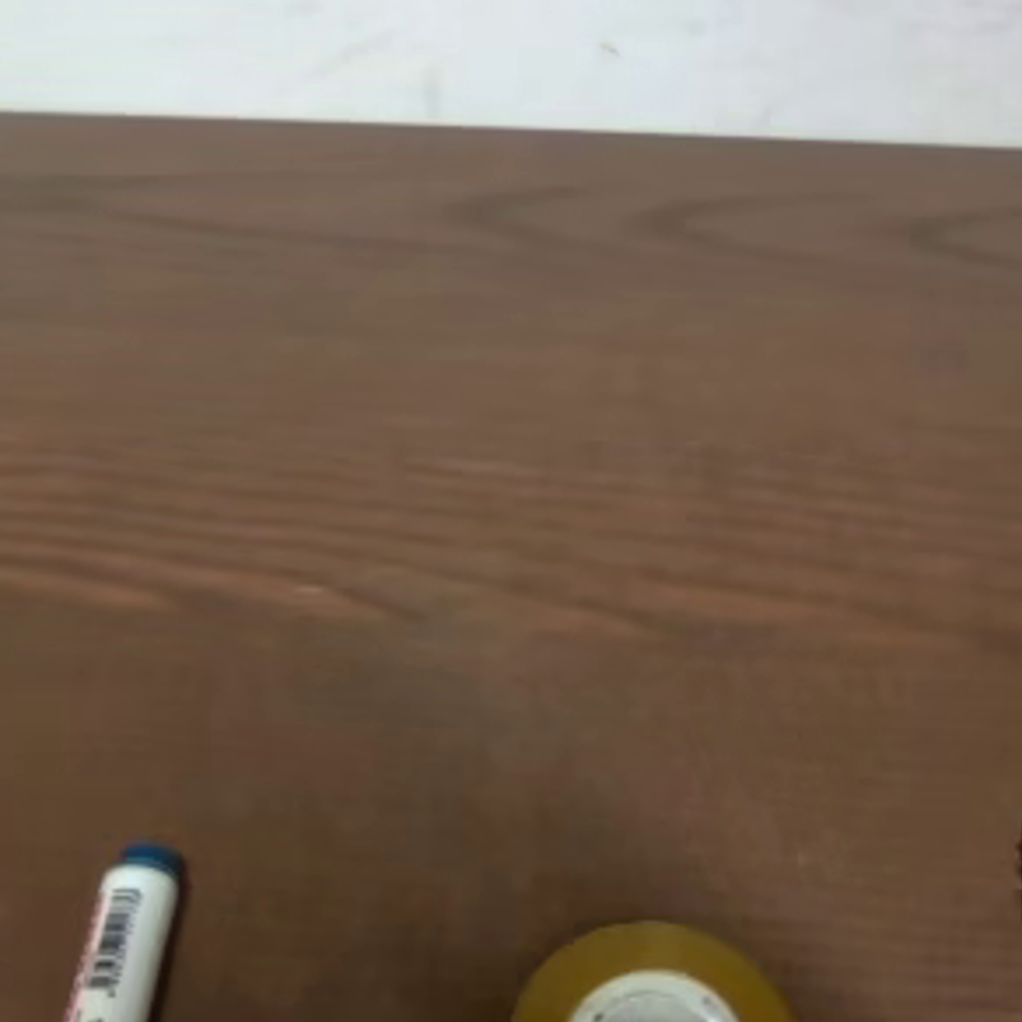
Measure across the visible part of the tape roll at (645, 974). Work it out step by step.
Real span ≈ 4.3 cm
Edges: (533, 974), (761, 974)
Span in pixels = 761 − 533 = 228 px
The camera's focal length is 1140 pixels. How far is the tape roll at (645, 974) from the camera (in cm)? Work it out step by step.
Depth = focal length × real span ÷ span in pixels = 1140 × 4.3 ÷ 228 = 21.5 cm
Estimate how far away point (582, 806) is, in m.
0.265
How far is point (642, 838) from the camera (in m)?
0.259
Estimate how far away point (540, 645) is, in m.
0.306
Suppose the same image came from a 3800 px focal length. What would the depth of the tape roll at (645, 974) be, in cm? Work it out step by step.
Depth = focal length × real span ÷ span in pixels = 3800 × 4.3 ÷ 228 = 71.7 cm
